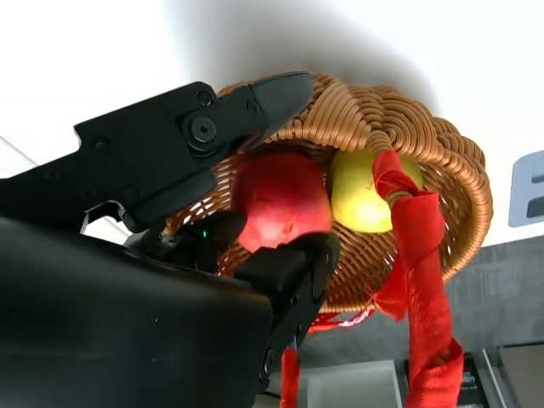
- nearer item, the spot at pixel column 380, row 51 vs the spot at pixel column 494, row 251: The spot at pixel column 380, row 51.
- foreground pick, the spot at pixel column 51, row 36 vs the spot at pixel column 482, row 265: The spot at pixel column 51, row 36.
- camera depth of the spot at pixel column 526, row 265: 59.5 inches.
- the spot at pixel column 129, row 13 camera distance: 8.0 inches.
